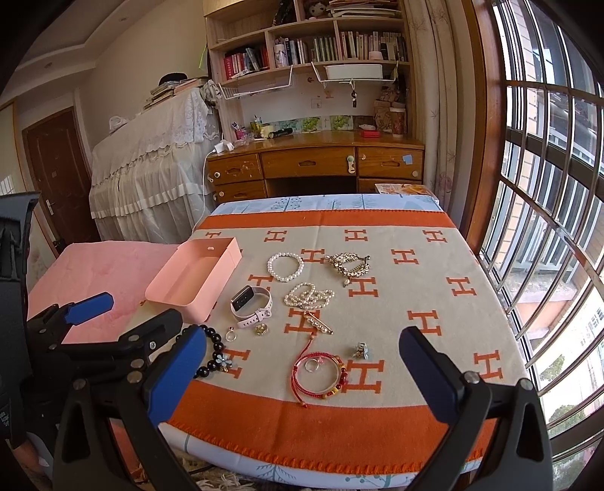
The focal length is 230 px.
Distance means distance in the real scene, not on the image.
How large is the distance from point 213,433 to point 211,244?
0.357m

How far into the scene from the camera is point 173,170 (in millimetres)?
1150

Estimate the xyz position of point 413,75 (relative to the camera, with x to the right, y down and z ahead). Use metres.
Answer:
(0.569, -0.953, 0.803)

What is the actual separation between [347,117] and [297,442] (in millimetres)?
1658

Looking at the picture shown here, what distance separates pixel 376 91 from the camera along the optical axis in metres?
1.156

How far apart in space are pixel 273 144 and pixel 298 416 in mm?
1258

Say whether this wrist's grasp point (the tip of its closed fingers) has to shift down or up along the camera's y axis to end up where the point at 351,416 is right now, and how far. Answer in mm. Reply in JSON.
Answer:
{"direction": "down", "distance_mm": 131}

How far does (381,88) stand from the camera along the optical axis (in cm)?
113.3

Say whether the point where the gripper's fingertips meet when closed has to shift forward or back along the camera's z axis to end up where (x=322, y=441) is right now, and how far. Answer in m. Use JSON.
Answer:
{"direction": "forward", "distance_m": 0.056}

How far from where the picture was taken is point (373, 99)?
1196 millimetres

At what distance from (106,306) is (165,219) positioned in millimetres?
1490

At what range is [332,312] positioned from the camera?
32.4cm

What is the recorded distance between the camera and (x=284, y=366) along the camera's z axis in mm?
266

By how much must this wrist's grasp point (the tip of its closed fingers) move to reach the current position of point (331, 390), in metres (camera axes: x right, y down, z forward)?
(0.031, 0.109, 0.100)

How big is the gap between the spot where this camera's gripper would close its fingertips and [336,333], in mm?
183

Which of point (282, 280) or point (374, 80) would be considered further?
point (374, 80)

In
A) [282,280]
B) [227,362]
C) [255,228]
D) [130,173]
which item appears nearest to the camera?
[227,362]

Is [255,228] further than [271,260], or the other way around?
[255,228]

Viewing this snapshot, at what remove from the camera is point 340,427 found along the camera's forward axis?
196mm

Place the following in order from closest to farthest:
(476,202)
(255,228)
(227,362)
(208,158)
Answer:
1. (227,362)
2. (255,228)
3. (476,202)
4. (208,158)

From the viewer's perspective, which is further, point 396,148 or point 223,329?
point 396,148

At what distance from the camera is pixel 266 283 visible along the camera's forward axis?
0.392m

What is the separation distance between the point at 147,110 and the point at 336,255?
6.057 feet

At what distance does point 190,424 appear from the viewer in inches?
8.02

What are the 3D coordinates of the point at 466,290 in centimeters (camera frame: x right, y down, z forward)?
(27.0, 5.0, 30.9)

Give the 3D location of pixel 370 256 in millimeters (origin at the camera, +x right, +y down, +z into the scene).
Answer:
(124, -7, 412)

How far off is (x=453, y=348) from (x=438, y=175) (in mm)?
996
